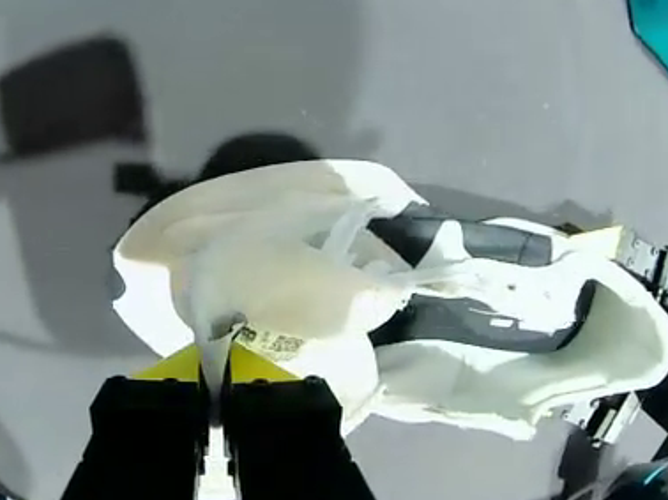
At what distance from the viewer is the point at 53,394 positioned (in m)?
0.20

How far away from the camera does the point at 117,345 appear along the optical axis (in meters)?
0.20

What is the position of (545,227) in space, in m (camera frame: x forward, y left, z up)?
(0.232, -0.150, 0.010)

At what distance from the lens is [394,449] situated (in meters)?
0.26

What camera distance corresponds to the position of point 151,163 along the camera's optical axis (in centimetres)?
17.8

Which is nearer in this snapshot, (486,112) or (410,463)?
(486,112)

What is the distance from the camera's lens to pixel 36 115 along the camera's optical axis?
0.16 metres

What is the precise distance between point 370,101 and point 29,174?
0.20 m

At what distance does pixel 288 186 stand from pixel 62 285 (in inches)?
5.97

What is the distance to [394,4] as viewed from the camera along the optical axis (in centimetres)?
18.1

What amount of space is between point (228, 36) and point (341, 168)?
0.09m

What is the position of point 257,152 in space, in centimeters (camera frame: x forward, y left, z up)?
(18.7, 3.9, 5.1)

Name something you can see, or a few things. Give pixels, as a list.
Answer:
- tongue (250, 297)

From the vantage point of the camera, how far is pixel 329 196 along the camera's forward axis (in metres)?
0.18

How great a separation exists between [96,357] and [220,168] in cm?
14.7

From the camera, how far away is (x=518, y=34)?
0.651 feet

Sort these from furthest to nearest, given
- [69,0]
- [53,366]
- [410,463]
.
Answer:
[410,463]
[53,366]
[69,0]

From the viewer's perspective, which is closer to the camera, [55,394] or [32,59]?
[32,59]
